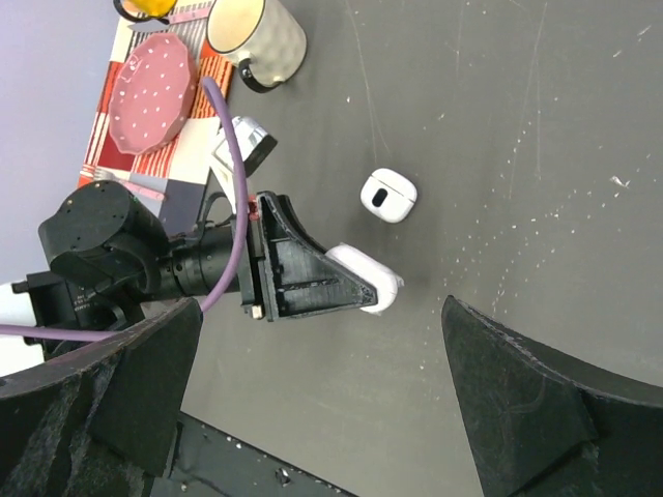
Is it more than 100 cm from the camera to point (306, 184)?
No
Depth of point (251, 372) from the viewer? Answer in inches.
18.6
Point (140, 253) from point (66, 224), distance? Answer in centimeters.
4.9
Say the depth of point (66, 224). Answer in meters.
0.268
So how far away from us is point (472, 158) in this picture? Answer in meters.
0.373
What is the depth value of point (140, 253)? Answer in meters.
0.285
